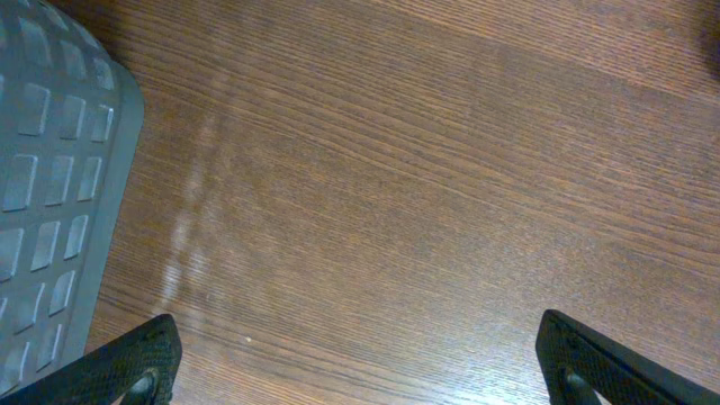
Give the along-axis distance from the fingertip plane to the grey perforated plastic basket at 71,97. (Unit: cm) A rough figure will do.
12 cm
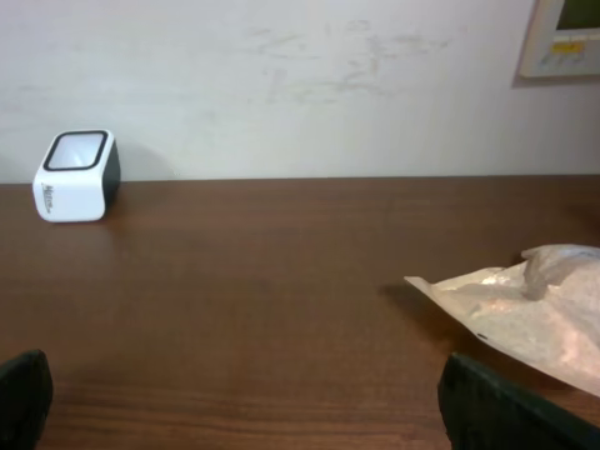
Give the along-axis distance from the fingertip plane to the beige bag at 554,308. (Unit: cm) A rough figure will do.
18 cm
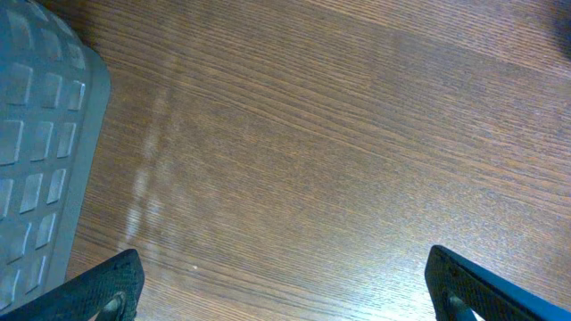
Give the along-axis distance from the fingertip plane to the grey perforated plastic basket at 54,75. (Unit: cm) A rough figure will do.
12 cm
